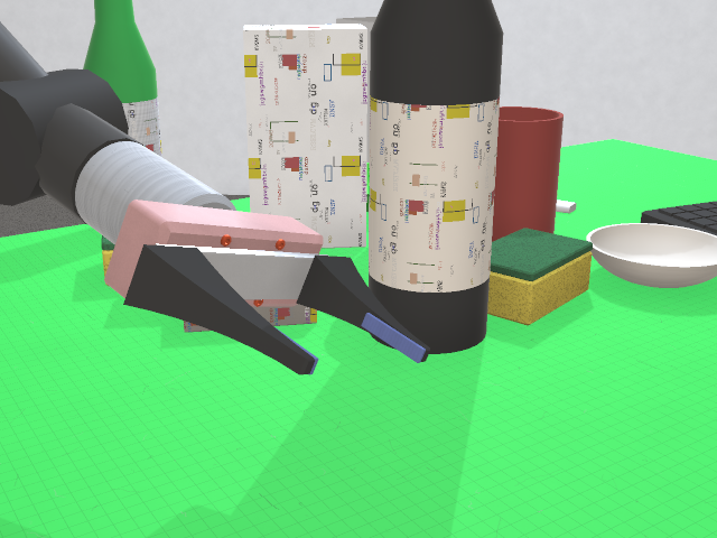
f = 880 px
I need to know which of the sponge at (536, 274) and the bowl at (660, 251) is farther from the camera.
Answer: The bowl
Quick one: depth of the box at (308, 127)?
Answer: 68.9 cm
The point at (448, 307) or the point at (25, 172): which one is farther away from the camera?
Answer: The point at (448, 307)
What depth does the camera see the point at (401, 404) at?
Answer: 47.4 cm
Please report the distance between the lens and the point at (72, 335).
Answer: 55.7 cm
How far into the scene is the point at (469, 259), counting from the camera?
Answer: 52.0 cm
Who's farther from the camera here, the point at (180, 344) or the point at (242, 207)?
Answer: The point at (242, 207)
